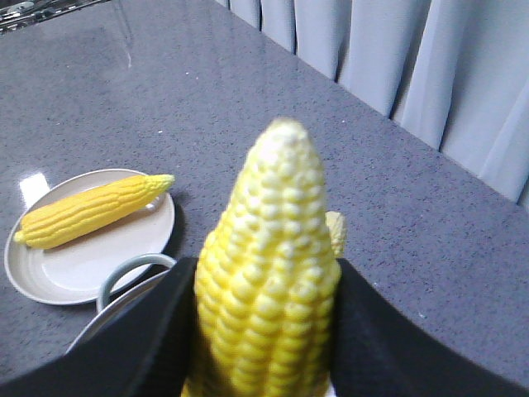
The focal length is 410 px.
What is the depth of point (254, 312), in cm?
9.0
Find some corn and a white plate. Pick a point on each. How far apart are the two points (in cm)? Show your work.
Corn: pixel (79, 214), depth ≈ 47.6 cm
White plate: pixel (64, 275), depth ≈ 47.0 cm
Difference in the image plane ≈ 7.0 cm
Depth difference = 47.6 - 47.0 = 0.6 cm
Straight-line distance = √(difference in the image plane² + depth difference²) = √(7.0² + 0.6²) = 7.0 cm
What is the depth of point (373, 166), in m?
0.551
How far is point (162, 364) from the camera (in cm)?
7.5
